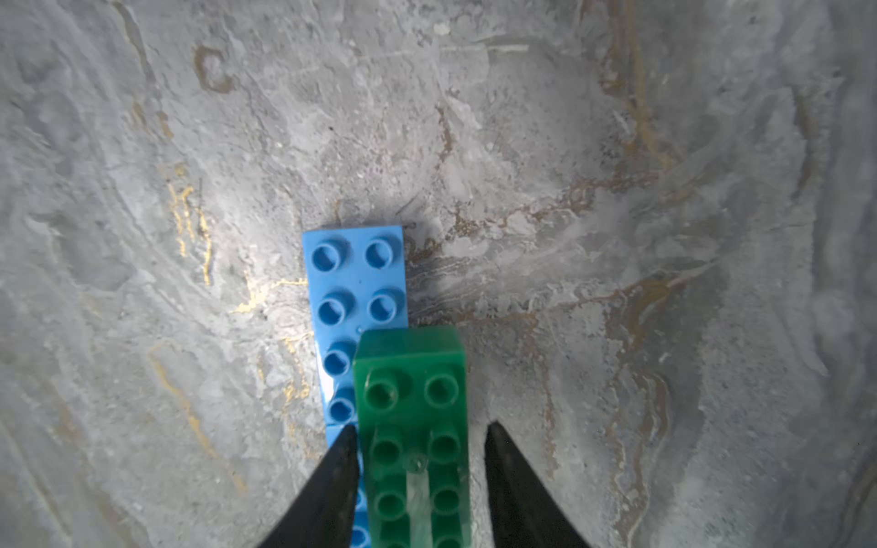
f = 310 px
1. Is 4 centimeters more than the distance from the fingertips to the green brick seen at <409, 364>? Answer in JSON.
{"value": true}
